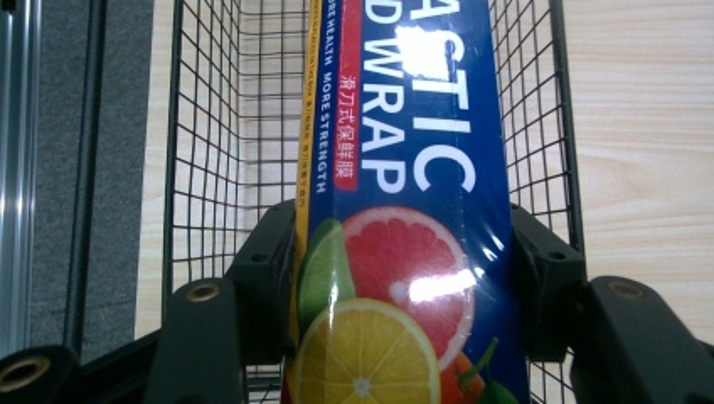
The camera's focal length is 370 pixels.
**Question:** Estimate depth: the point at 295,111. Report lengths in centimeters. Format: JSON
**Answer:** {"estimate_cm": 21.5}

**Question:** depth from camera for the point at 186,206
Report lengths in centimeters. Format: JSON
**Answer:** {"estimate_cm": 20.7}

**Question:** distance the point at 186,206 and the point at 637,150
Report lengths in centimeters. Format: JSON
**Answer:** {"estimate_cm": 26.3}

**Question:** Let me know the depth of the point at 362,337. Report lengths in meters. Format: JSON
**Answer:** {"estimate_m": 0.068}

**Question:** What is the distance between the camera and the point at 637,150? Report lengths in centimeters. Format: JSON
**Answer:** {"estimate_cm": 21.2}

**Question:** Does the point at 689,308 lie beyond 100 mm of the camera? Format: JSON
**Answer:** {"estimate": true}

